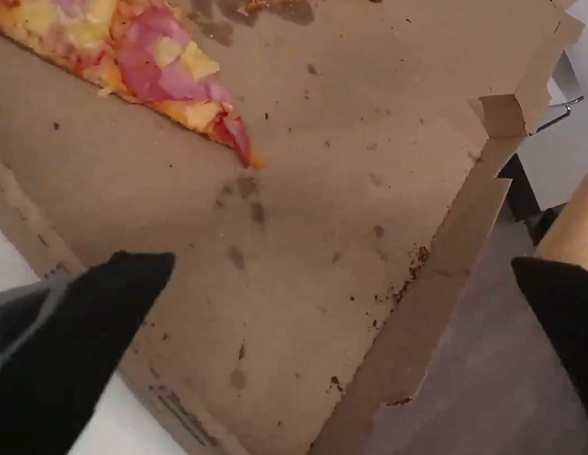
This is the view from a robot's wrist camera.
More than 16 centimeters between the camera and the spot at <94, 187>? Yes
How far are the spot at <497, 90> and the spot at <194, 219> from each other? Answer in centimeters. 43.1
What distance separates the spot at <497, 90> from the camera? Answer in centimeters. 58.4
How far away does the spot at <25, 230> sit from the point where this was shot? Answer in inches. 8.3
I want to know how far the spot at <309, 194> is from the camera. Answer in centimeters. 35.5
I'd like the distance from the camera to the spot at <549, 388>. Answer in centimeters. 185.3
